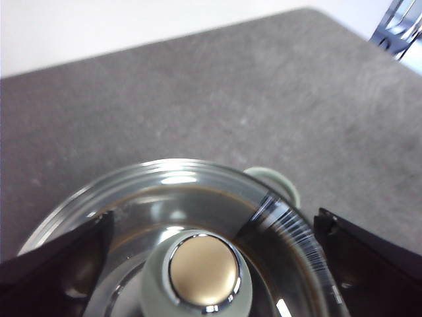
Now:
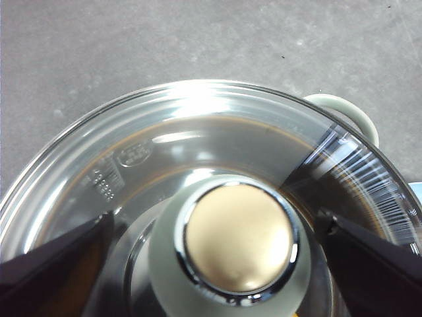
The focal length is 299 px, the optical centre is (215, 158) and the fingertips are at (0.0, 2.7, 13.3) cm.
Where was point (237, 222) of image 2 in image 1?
[204, 260]
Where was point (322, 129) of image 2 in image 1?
[262, 195]
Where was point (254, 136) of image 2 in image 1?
[212, 199]
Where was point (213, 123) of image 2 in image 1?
[181, 191]
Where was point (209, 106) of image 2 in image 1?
[178, 178]
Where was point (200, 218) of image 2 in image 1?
[180, 257]
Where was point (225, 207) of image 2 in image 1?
[196, 250]
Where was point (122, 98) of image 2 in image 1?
[115, 172]
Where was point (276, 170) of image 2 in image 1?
[230, 225]
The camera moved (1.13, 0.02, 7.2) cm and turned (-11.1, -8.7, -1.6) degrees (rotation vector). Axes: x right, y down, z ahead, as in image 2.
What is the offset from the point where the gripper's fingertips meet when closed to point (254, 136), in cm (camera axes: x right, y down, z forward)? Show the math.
In image 1: (212, 199)
Lens distortion: small
Without the rotation = (212, 199) rotated by (11.1, 8.7, 1.6) degrees = (257, 141)
Parallax in y = 141 - 136 = 5 px, too small to triangulate
Depth: about 21.7 cm
Right of the camera = (x - centre x) * depth / focal length = (254 - 215) * 21.7 / 299 = 2.8 cm
Down from the camera = (y - centre y) * depth / focal length = (136 - 158) * 21.7 / 299 = -1.6 cm
From the fingertips = (right, down, depth) - fingertips = (2.8, -1.6, 21.7) - (0.0, 2.7, 13.3) = (2.8, -4.3, 8.4) cm
Would the fingertips close on that exact spot? no
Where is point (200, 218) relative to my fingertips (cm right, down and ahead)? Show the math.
In image 1: (180, 257)
Lens distortion: small
Without the rotation = (180, 257) rotated by (11.1, 8.7, 1.6) degrees = (224, 195)
Parallax in x = 224 - 200 = 24 px
Pixels from centre = 224 - 215 = 9 px
Depth = (focal length * move right - pixels from centre * move ahead) / parallax = (299 * 1.13 - 9 * 7.2) / 24 = (337.87 - 64.8) / 24 = 273.07 / 24 = 11.4 cm
Right of the camera = (x - centre x) * depth / focal length = (200 - 215) * 11.4 / 299 = -0.6 cm
Down from the camera = (y - centre y) * depth / focal length = (218 - 158) * 11.4 / 299 = 2.3 cm
From the fingertips = (right, down, depth) - fingertips = (-0.6, 2.3, 11.4) - (0.0, 2.7, 13.3) = (-0.6, -0.4, -1.9) cm
Would the fingertips close on that exact spot? maybe
